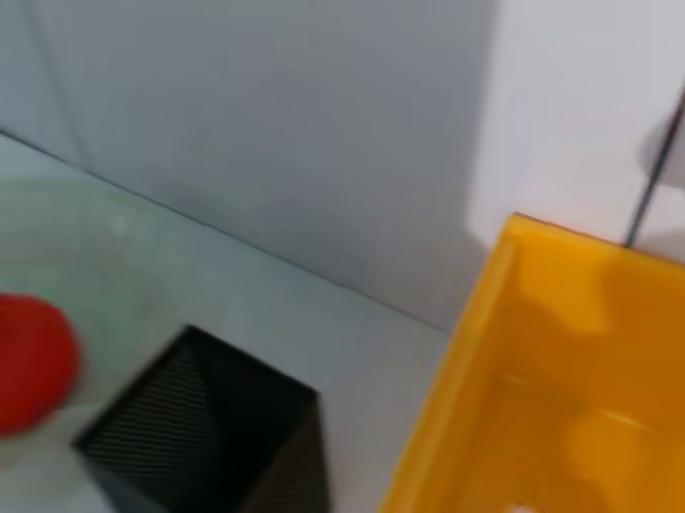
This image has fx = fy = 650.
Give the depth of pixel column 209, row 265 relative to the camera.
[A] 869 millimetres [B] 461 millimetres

B

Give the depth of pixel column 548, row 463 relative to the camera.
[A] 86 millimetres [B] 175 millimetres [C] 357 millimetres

C

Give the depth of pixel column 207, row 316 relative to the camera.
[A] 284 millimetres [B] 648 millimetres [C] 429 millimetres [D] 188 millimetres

C

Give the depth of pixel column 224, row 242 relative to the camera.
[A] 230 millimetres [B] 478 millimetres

B

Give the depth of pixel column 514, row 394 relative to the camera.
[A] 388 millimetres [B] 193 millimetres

A

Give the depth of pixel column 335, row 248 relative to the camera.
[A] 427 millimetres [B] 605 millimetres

A

